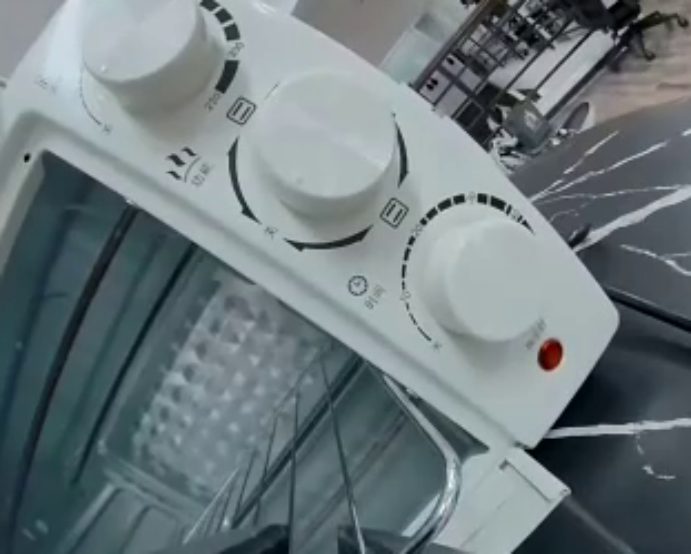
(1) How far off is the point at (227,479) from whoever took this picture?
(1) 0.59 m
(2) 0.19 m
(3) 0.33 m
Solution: 3
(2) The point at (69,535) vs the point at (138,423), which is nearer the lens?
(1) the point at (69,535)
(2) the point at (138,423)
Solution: 1
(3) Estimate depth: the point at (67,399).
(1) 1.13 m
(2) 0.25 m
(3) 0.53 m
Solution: 2
